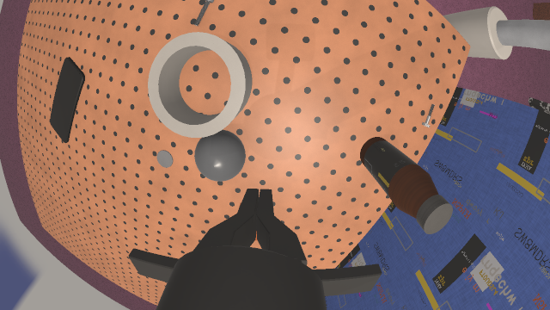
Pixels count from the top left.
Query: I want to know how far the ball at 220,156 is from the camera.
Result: 19.7 centimetres
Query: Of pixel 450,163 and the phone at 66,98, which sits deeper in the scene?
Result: pixel 450,163
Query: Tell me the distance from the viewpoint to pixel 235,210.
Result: 28.7 centimetres
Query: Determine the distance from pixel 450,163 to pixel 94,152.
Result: 69.0 centimetres
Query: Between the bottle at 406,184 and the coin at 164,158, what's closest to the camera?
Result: the bottle
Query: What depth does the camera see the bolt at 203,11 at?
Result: 18.3 centimetres
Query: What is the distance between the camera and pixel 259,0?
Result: 18.5 centimetres
